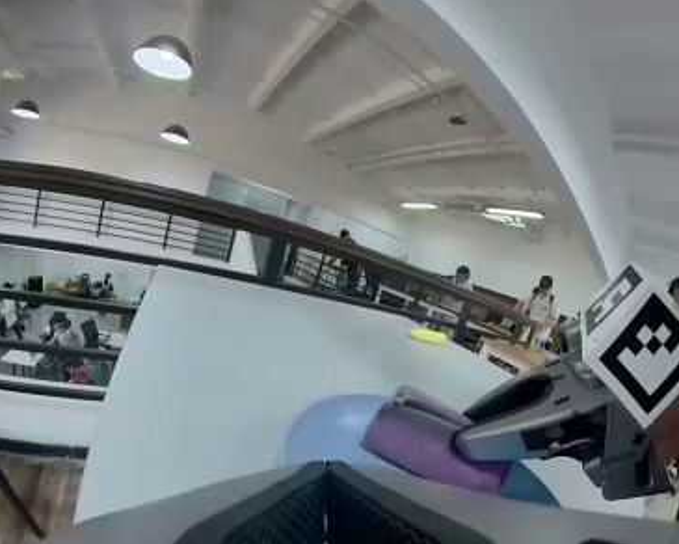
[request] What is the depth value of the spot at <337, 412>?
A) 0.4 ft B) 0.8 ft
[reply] B)
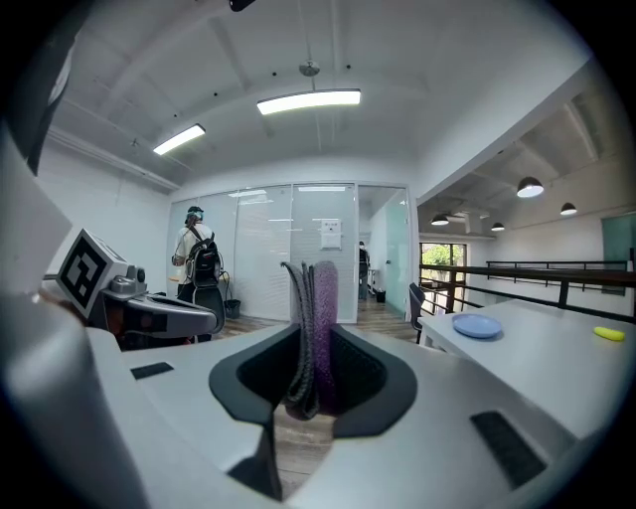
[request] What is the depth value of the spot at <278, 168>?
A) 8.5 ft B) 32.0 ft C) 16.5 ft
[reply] A)
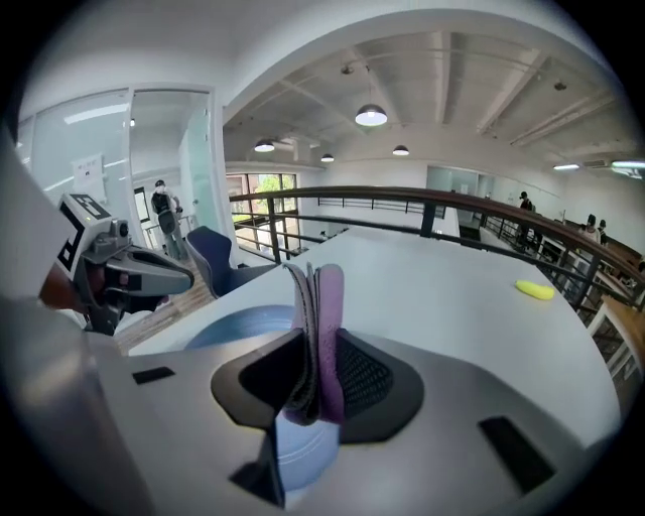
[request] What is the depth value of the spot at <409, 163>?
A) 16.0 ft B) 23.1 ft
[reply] A)
